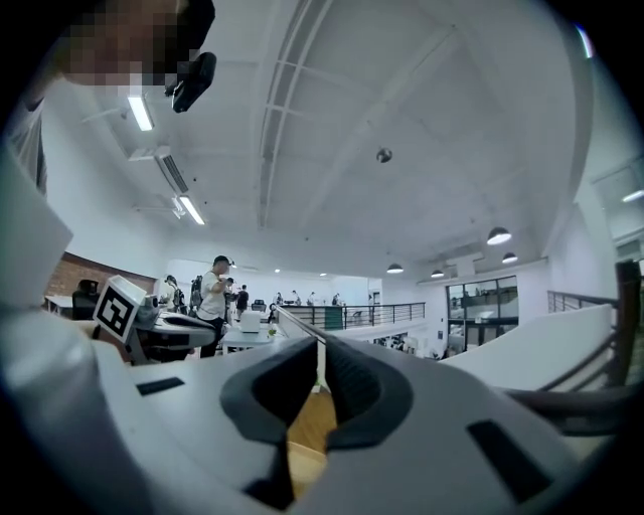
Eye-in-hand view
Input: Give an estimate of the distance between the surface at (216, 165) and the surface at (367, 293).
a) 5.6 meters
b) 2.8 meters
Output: a)
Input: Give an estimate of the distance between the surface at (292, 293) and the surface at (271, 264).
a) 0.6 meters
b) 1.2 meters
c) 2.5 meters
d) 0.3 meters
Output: b)
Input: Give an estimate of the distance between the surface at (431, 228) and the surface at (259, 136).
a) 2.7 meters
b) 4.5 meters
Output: b)
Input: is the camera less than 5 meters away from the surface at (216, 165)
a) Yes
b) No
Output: a)
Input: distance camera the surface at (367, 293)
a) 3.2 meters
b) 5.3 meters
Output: b)
